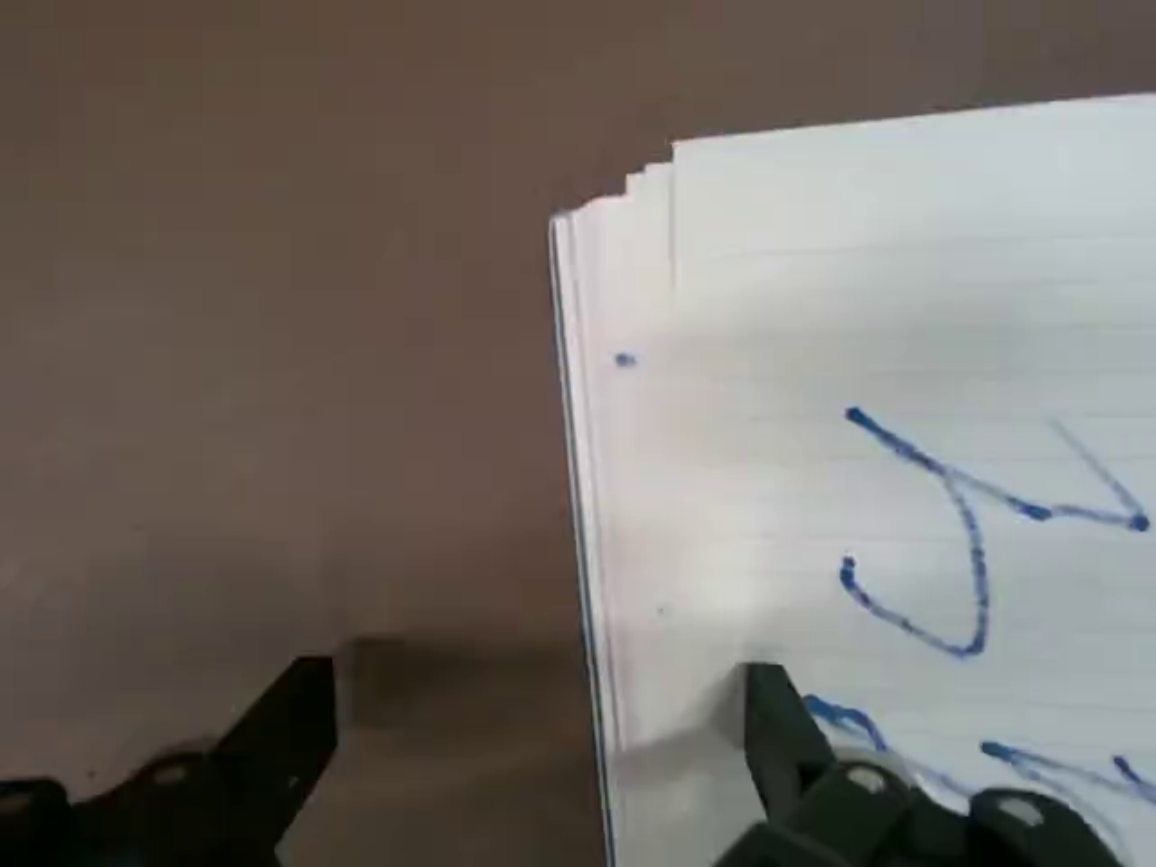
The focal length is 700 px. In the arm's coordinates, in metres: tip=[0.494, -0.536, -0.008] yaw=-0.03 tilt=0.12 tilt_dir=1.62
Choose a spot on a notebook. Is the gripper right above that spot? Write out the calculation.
Notebook: pixel (857, 344)
Spot straight below the gripper: (544, 670)
Error right in the picture ≈ 0.063 m
Error up in the picture ≈ 0.070 m
Picture right, in the arm's axes = (cos(yaw), sin(yaw)) = (cos(-0.03), sin(-0.03)) = (1.000, -0.030)
Picture up, in the arm's axes = (-sin(yaw), cos(yaw)) = (0.030, 1.000)
Move = error right × picture right + error up × picture up = 0.063 × (1.000, -0.030) + 0.070 × (0.030, 1.000) = (0.065, 0.068) m
Target = tip + move = (0.494, -0.536) + (0.065, 0.068) = (0.559, -0.468) m
Length of the move = √(0.065² + 0.068²) = 0.094 m
Lined up (within 0.02 m)? 0.094 ≥ 0.02, so no
